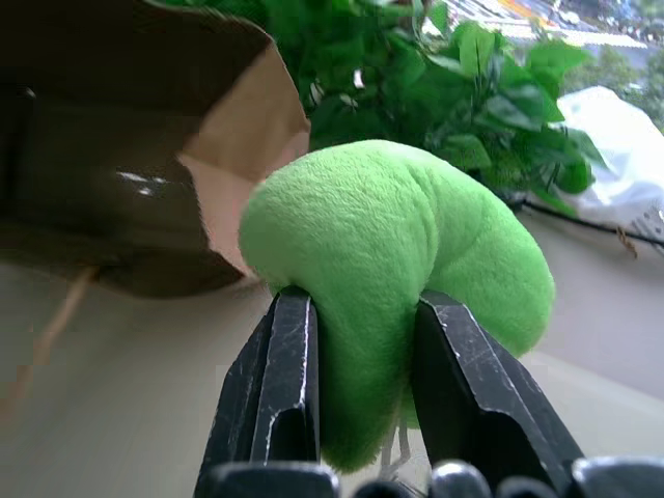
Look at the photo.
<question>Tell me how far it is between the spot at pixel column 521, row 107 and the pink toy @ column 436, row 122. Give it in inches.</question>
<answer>Pink toy not found</answer>
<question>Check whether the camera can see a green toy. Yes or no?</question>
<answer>Yes</answer>
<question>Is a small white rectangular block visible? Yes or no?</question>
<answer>No</answer>
